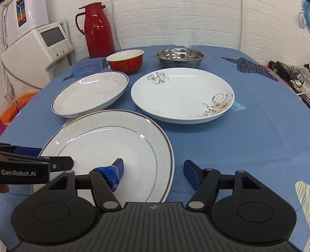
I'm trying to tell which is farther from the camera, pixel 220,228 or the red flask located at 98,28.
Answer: the red flask located at 98,28
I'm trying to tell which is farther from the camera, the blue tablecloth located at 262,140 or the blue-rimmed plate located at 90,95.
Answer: the blue-rimmed plate
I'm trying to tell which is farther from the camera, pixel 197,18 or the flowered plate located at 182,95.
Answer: pixel 197,18
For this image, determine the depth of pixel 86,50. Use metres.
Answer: 0.700 metres
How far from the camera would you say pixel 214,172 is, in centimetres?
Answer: 8.8 centimetres
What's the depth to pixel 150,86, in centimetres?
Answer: 28.6 centimetres
